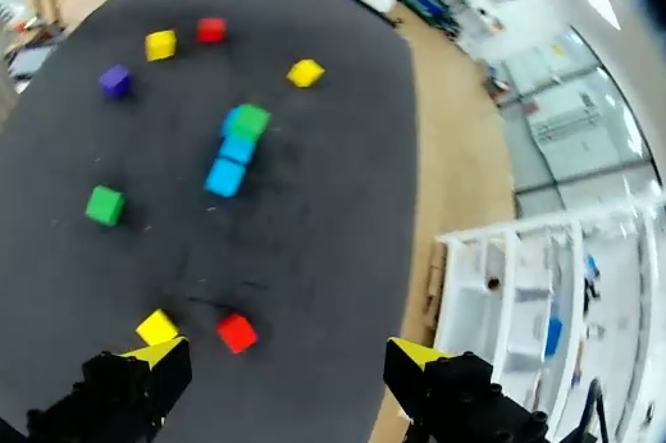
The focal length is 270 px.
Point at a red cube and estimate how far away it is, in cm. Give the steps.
Position in the image: (236, 332)
Edge pixels: (227, 317), (247, 347)
Size in the image = √((247 − 227)² + (347 − 317)²) = 36 px
True size ≈ 3.8 cm
Depth = focal length × true size / size in the image = 270 × 3.8 / 36 = 28.5 cm
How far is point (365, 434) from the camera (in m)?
0.361
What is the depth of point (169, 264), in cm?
27.3
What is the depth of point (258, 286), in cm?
31.5
